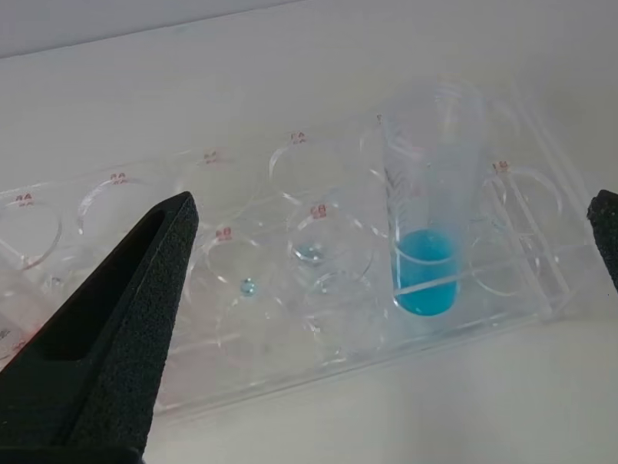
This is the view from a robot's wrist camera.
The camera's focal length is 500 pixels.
distance camera the spot at (329, 258)
Round it. Tell me briefly.
Roughly 26 cm.

What's the as-the-crow-flies distance from the spot at (375, 449) to the spot at (329, 258)? Round it. Tell me briefly.
It comes to 9 cm.

From the camera, how far is the spot at (375, 449)? Round it. Tell me briefly.
Roughly 22 cm.

How far does the spot at (56, 208) sit from the spot at (269, 432)? Round it. Tell me briefly.
That's roughly 17 cm.

Please tell me the depth of the spot at (56, 208) as seen from the camera. Round it. Tell me briefly.
29 cm from the camera.

What's the z-distance of the spot at (535, 213) from the camera? Round it. Tell me briefly.
26 cm or so.

Find the real distance, not the image one, between the spot at (362, 363) and the spot at (37, 166). Round it. Tell me briefly.
About 22 cm.

Camera-to-spot at (362, 363) range? Round it. Tell me briefly.
23 cm from the camera.

